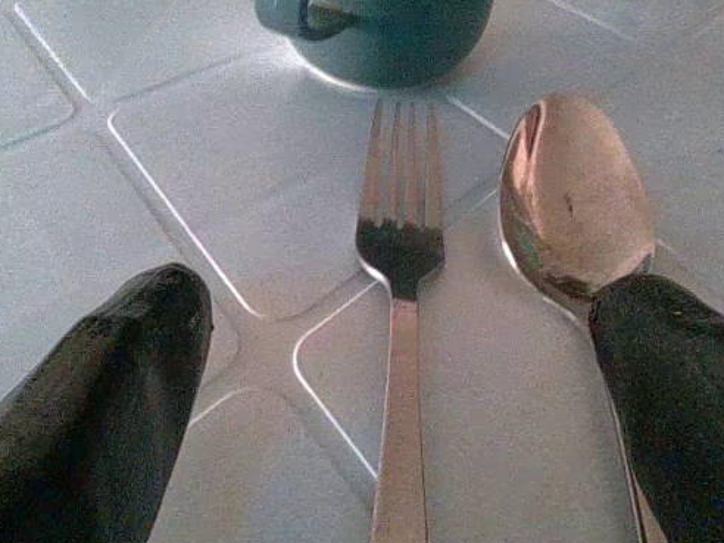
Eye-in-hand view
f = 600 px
Q: What depth would a depth sensor at the camera report for the spoon near column 573, row 196? Tell me briefly.
A: I'd estimate 14.0 centimetres.
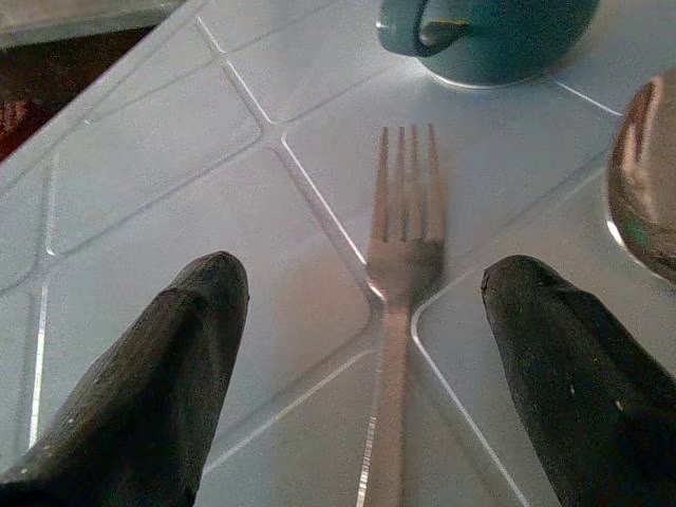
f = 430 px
Q: What depth would a depth sensor at the camera report for point column 528, row 334? Tell me briefly.
A: I'd estimate 8.3 centimetres.
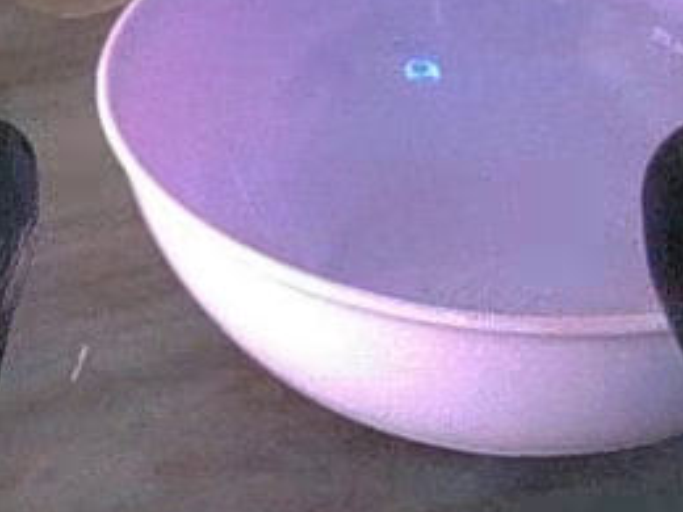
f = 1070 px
Q: What depth would a depth sensor at the camera report for the lilac bowl near column 531, row 145? Tell me briefly.
A: I'd estimate 23.2 centimetres.
